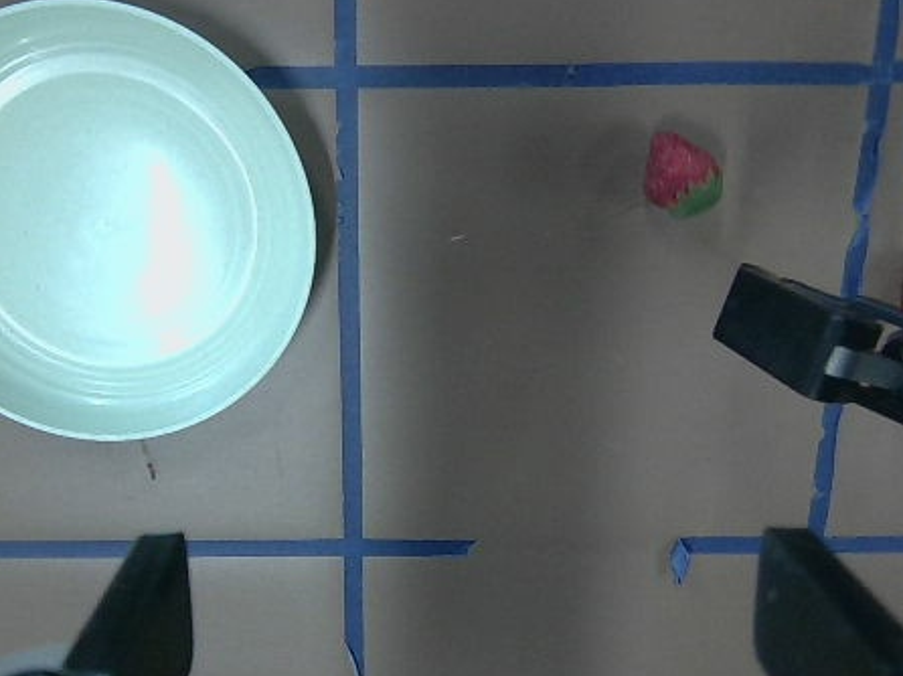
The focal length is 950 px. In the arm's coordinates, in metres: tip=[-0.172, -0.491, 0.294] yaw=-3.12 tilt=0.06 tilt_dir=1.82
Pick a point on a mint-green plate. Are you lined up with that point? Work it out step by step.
Mint-green plate: pixel (92, 217)
Spot straight below the gripper: (432, 241)
Offset right in the picture ≈ -0.156 m
Offset up in the picture ≈ 0.014 m
Picture right, in the arm's axes = (cos(yaw), sin(yaw)) = (cos(-3.12), sin(-3.12)) = (-1.000, -0.022)
Picture up, in the arm's axes = (-sin(yaw), cos(yaw)) = (0.022, -1.000)
Move = offset right * picture right + offset up * picture up = -0.156 * (-1.000, -0.022) + 0.014 * (0.022, -1.000) = (0.156, -0.011) m
Target = tip + move = (-0.172, -0.491) + (0.156, -0.011) = (-0.016, -0.502) m
Length of the move = sqrt(0.156^2 + (-0.011)^2) = 0.156 m
Lined up (within 0.02 m)? 0.156 >= 0.02, so no
